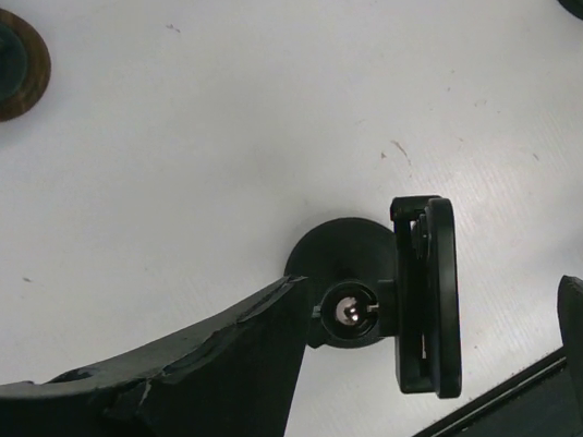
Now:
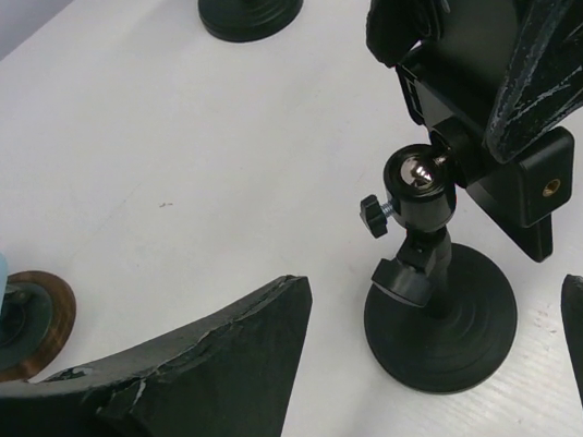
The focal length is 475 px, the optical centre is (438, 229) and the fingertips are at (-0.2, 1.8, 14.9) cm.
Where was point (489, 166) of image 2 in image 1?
[402, 328]
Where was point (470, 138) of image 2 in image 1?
[395, 301]
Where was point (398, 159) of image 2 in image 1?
[338, 294]
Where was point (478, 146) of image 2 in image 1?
[399, 310]
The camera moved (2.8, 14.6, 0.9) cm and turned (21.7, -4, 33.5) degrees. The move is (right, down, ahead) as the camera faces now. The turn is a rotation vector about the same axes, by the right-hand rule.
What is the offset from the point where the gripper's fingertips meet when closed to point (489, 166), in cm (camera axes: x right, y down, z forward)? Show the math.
In image 1: (402, 328)
Lens distortion: small
With the camera's turn undone = (402, 328) rotated by (-21.7, 4, -33.5) degrees = (559, 526)
Shift in y = 526 - 166 = 360 px
Pixels from centre = 526 - 229 = 297 px
Depth = (focal length * move down - pixels from centre * move ahead) / shift = (475 * 14.6 - 297 * 0.9) / 360 = (6935 - 267.3) / 360 = 6667.7 / 360 = 18.5 cm
Right of the camera = (x - centre x) * depth / focal length = (489 - 438) * 18.5 / 475 = 2.0 cm
Down from the camera = (y - centre y) * depth / focal length = (166 - 229) * 18.5 / 475 = -2.5 cm
From the fingertips = (right, down, depth) - fingertips = (2.0, -2.5, 18.5) - (-0.2, 1.8, 14.9) = (2.2, -4.3, 3.6) cm
Is that point where the fingertips would close? no
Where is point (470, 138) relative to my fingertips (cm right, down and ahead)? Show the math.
In image 1: (395, 301)
Lens distortion: small
With the camera's turn undone = (395, 301) rotated by (-21.7, 4, -33.5) degrees = (533, 500)
Shift in y = 500 - 138 = 362 px
Pixels from centre = 500 - 229 = 271 px
Depth = (focal length * move down - pixels from centre * move ahead) / shift = (475 * 14.6 - 271 * 0.9) / 362 = (6935 - 243.9) / 362 = 6691.1 / 362 = 18.5 cm
Right of the camera = (x - centre x) * depth / focal length = (470 - 438) * 18.5 / 475 = 1.2 cm
Down from the camera = (y - centre y) * depth / focal length = (138 - 229) * 18.5 / 475 = -3.5 cm
From the fingertips = (right, down, depth) - fingertips = (1.2, -3.5, 18.5) - (-0.2, 1.8, 14.9) = (1.4, -5.3, 3.6) cm
Is that point where the fingertips would close? no
